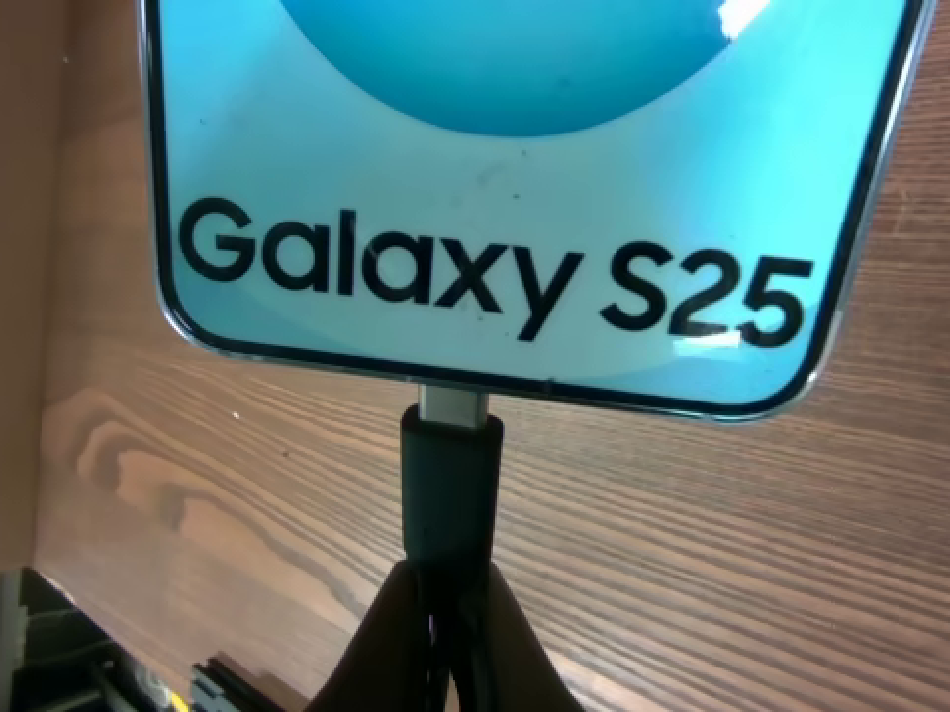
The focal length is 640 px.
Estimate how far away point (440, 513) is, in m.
0.083
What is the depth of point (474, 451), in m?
0.079
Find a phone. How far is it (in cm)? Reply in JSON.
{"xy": [507, 196], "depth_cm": 5.9}
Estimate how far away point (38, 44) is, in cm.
70.3
